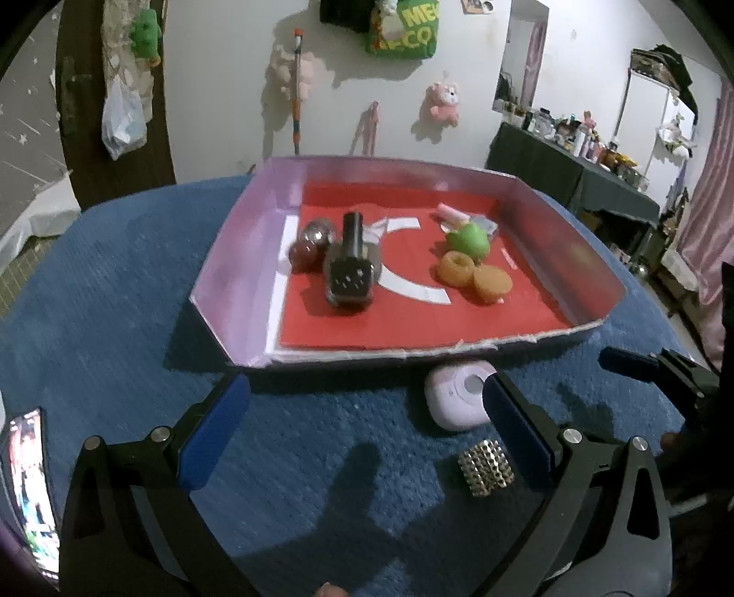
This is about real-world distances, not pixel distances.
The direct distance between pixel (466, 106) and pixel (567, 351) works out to 154 centimeters.
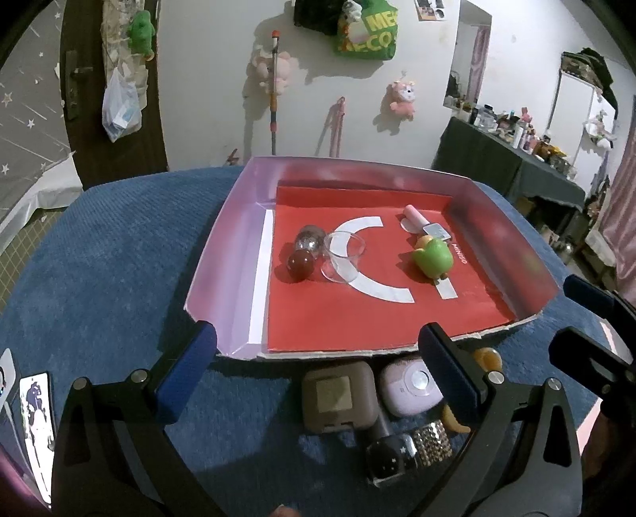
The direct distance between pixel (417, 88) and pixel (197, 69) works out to 128 centimeters.
